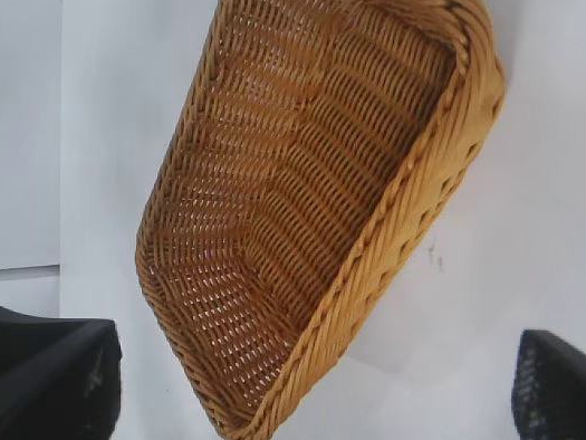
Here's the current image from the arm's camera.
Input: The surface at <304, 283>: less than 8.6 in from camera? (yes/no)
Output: No
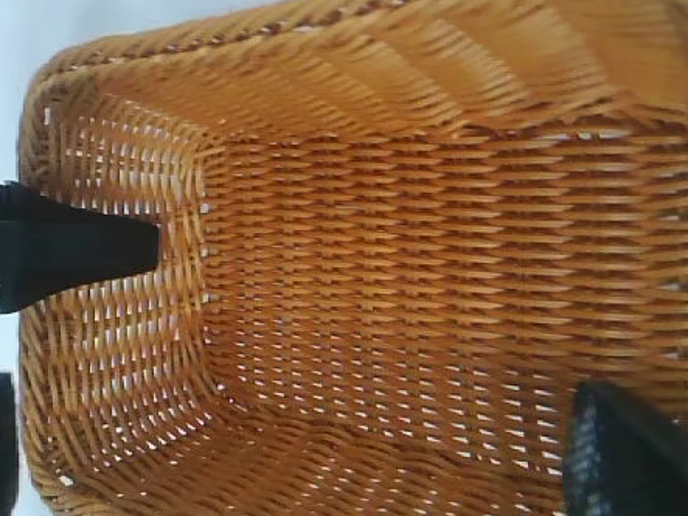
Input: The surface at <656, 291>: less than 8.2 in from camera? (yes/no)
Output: No
